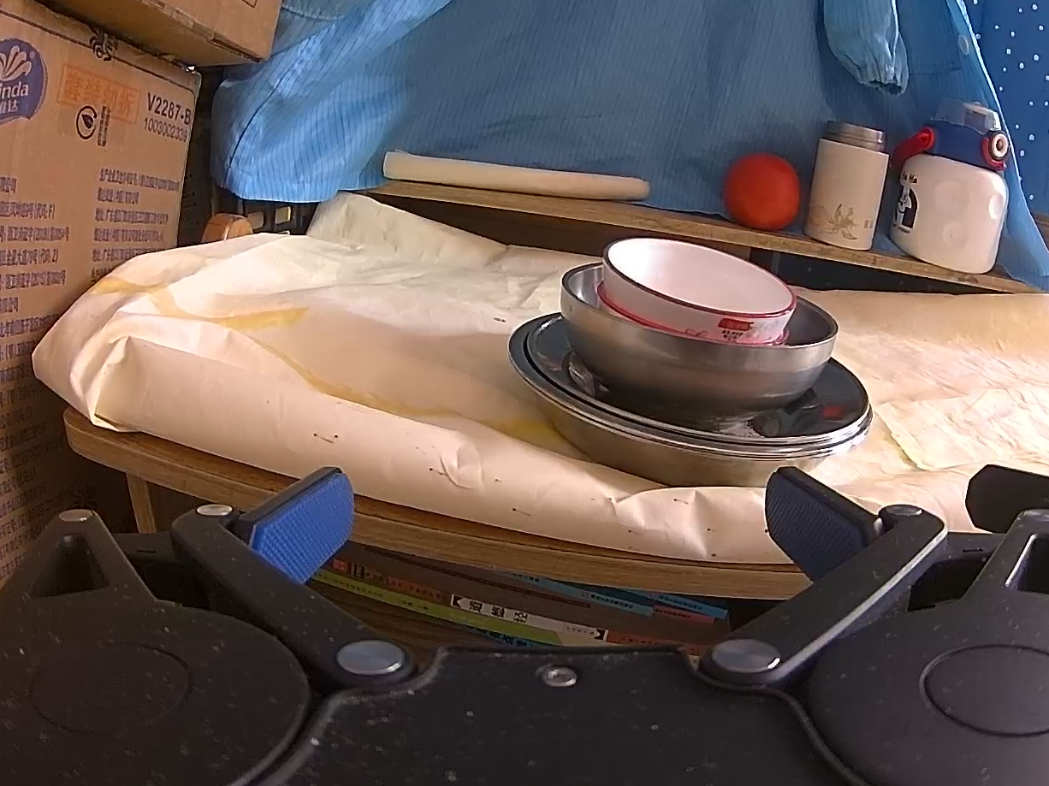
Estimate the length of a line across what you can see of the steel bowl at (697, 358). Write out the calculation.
True size ≈ 10.6 cm
Edges: (566, 328), (820, 371)
Apparent size = sqrt((820 - 566)^2 + (371 - 328)^2) = 258 px
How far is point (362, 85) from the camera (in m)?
0.471
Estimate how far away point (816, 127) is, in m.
0.529
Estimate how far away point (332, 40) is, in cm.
38.8
